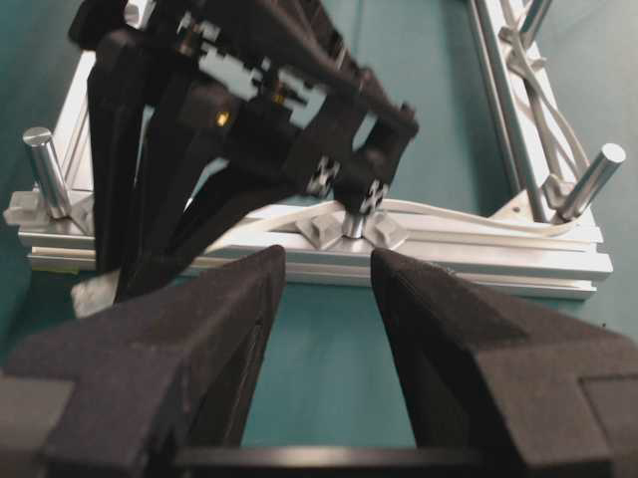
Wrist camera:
Need to know if pixel (624,293) is further from the camera than pixel (165,106). (Y/N) -> Y
Need to know if pixel (394,209) is further from the camera than pixel (83,334). (Y/N) -> Y
Depth to pixel (317,318), please. Use inches. -> around 12.7 in
Estimate the distance between the camera and pixel (524,262). Use inches. -> around 12.7 in
Range to pixel (630,256)? Use inches. -> around 14.6 in
